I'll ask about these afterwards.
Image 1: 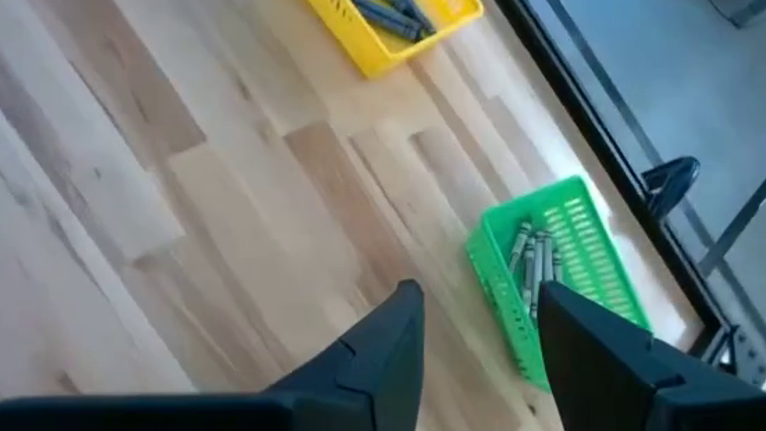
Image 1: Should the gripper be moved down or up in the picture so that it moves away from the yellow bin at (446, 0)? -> down
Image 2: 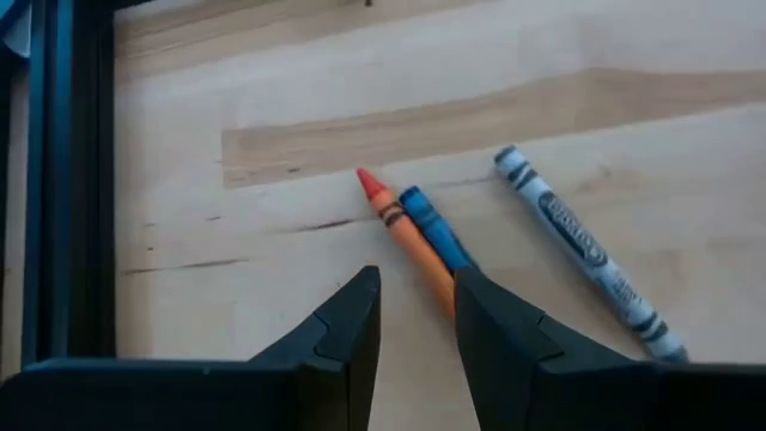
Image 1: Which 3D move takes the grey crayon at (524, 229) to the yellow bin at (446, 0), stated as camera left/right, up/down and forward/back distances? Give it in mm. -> left by 69 mm; up by 200 mm; back by 7 mm
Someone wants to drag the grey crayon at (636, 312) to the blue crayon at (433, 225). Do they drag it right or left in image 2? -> left
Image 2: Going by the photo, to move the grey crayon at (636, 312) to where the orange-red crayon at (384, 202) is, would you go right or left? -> left
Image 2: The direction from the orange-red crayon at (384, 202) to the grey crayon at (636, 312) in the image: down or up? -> down
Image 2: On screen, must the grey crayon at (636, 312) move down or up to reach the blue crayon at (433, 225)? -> up
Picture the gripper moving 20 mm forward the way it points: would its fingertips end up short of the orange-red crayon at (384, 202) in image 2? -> yep
